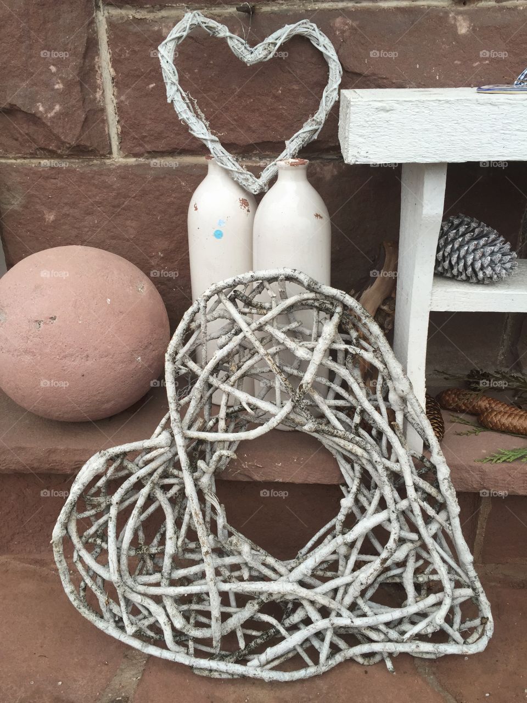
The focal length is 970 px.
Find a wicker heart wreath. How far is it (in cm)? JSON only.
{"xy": [228, 575], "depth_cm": 114.9}
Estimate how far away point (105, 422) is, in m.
1.37
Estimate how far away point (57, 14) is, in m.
1.37
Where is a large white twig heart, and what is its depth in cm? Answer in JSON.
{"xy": [250, 60], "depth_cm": 130.9}
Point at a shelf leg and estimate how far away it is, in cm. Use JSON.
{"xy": [416, 271], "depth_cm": 120.5}
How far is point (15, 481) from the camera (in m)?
1.38
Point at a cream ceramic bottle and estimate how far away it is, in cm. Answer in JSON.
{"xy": [292, 237], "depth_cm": 124.4}
